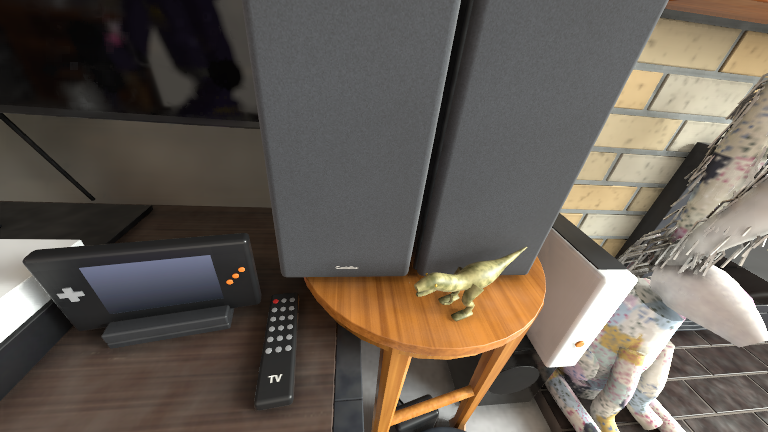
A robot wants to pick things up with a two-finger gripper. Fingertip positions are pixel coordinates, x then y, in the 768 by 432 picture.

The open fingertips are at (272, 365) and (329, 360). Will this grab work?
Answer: No

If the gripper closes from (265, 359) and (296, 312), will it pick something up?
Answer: No

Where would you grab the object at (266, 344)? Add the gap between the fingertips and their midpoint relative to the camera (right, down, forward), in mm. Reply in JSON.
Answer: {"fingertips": [[256, 348], [305, 341]], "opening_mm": 63, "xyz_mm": [-140, 176, 372]}

